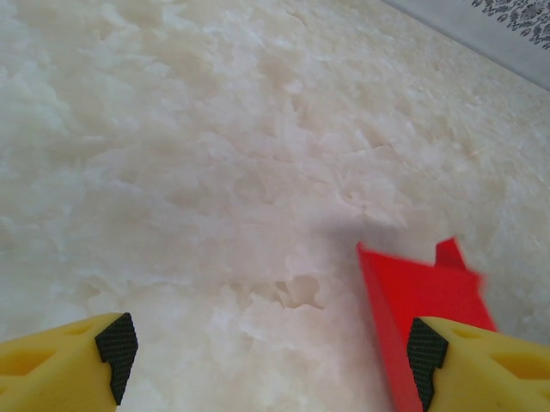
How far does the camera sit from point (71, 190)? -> Depth: 0.224 metres.
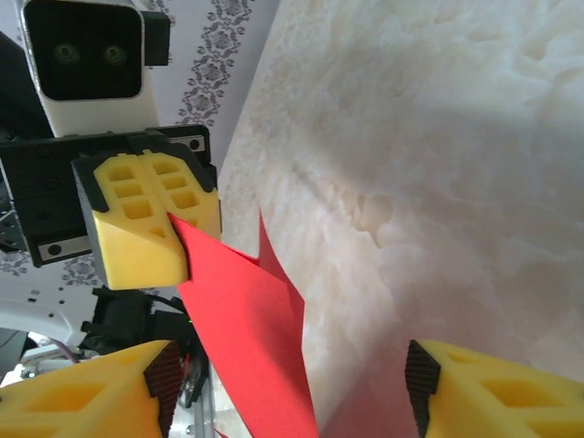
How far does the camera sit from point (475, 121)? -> Depth: 0.161 metres.
